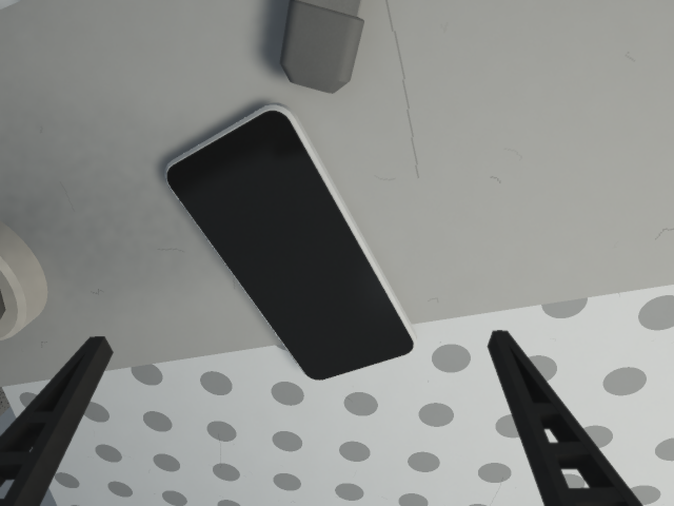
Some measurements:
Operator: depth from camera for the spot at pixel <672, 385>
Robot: 23.7 centimetres
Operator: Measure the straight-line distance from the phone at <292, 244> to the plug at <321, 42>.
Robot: 9.4 centimetres
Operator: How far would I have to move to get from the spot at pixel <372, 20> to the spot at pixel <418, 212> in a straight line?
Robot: 8.6 centimetres
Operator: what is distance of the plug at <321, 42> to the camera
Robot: 15.9 centimetres
